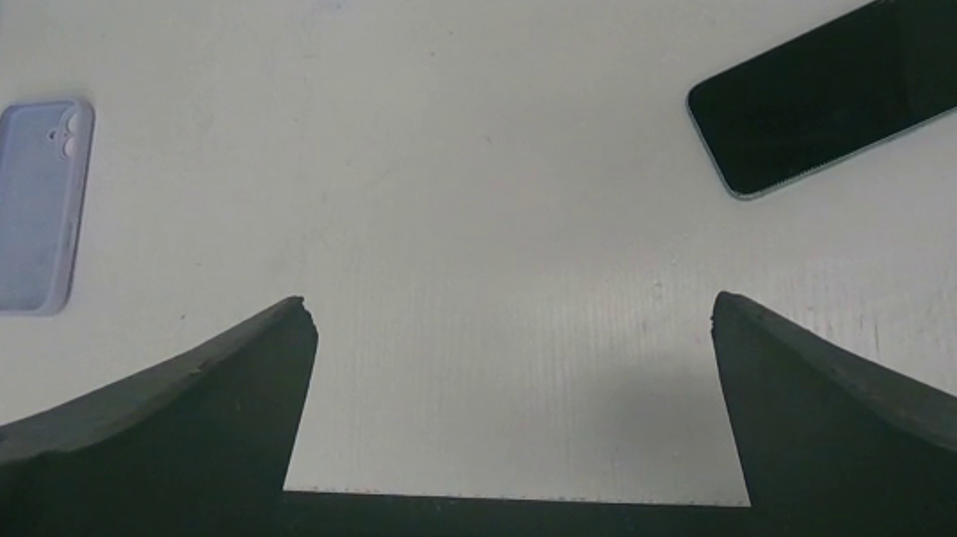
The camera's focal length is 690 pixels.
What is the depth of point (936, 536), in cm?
6.9
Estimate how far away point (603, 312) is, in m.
0.377
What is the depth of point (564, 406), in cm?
37.6
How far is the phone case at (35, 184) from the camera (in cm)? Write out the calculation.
Real span ≈ 15.5 cm
Edges: (16, 314), (48, 101)
Apparent span = √((48 − 16)² + (314 − 101)²) = 215 px
Depth = focal length × real span / apparent span = 690 × 15.5 / 215 = 49.7 cm
